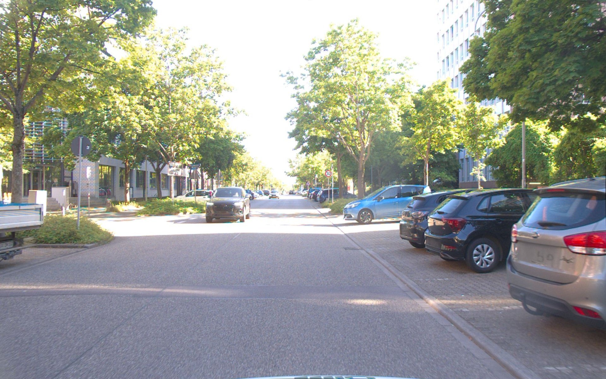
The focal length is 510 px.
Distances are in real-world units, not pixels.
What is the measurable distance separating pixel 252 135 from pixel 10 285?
107 feet

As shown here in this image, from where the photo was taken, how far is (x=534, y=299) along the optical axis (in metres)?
5.26

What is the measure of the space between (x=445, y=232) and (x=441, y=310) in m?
3.21

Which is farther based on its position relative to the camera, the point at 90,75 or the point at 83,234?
the point at 90,75

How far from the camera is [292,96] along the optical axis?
1353 inches

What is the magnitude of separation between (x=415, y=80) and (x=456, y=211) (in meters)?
25.1

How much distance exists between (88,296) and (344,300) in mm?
3820

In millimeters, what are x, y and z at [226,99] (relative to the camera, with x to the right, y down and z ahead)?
(-6298, -6361, 39388)

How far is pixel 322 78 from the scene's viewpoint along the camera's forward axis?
1378 inches

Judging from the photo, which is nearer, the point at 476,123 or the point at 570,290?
the point at 570,290

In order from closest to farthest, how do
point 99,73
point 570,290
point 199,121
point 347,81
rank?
point 570,290 < point 99,73 < point 347,81 < point 199,121

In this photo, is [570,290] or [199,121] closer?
[570,290]

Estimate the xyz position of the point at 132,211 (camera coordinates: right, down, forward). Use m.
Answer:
(-12.51, 1.70, 36.34)

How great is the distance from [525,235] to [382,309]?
83.2 inches

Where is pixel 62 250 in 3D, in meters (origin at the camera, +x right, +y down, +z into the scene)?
(-6.42, 1.60, 13.31)

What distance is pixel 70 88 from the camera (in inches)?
687

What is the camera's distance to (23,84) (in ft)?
55.4

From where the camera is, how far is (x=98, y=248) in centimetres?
1422

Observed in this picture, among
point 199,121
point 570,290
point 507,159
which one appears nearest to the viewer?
point 570,290

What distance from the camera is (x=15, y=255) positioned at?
1020 centimetres

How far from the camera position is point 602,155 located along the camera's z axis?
22.1m

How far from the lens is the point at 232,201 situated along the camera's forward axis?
24.5 metres

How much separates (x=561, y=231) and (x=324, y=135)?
35199 millimetres
